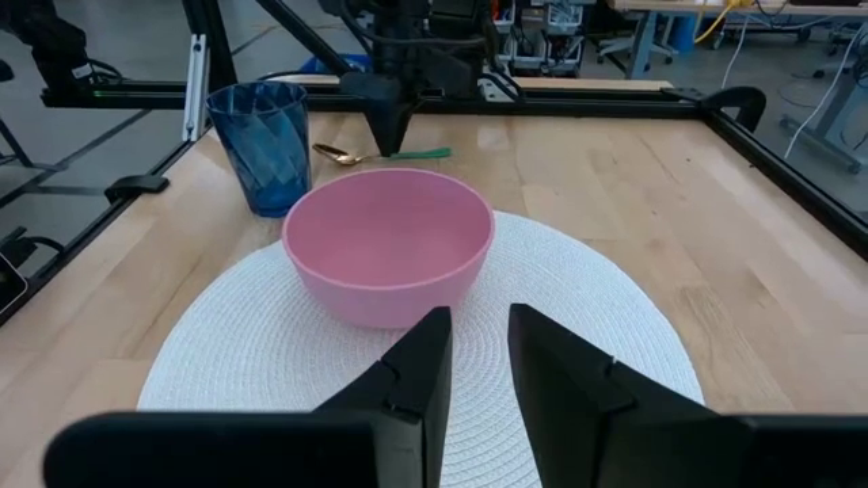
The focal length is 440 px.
Sharing only one half of the picture, right or left, which half would mostly show the blue cup? Answer: left
Turning the image 90 degrees counterclockwise, in which half would the blue cup land, bottom or top? Answer: bottom
